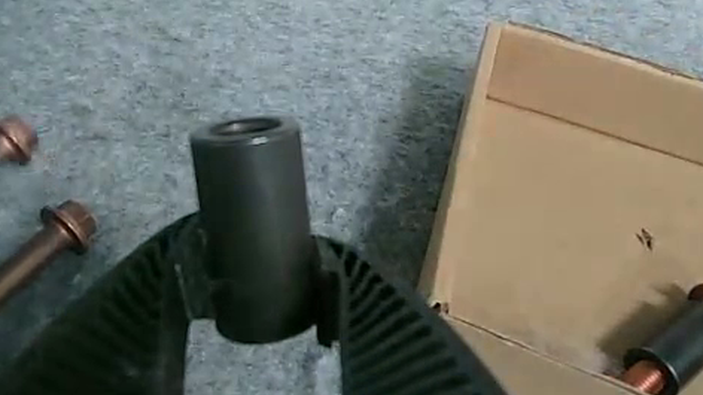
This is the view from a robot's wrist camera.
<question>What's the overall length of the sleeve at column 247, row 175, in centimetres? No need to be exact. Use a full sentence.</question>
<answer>At full length, the sleeve at column 247, row 175 measures close to 4 centimetres.</answer>
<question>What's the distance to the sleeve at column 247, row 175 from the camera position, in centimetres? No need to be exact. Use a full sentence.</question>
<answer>Relative to the camera, the sleeve at column 247, row 175 sits at a depth of 10 centimetres.</answer>
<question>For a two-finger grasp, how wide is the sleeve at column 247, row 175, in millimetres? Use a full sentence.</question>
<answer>The estimated width of the sleeve at column 247, row 175 is 17 millimetres.</answer>
